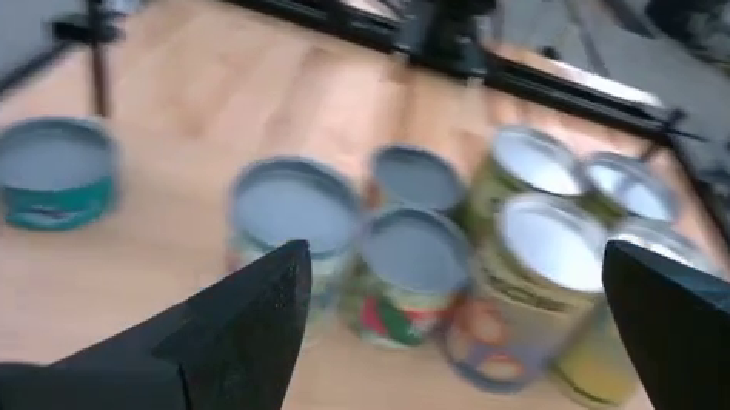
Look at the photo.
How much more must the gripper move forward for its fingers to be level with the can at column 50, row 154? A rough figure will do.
The can at column 50, row 154 is 0.17 m ahead.

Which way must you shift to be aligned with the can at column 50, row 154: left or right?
The answer is left.

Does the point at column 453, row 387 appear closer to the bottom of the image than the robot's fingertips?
Yes.

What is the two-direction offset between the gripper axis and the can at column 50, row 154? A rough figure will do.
It's 0.22 m to the left and 0.03 m down.

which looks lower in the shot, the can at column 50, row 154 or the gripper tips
In the shot, the gripper tips appear lower than the can at column 50, row 154.

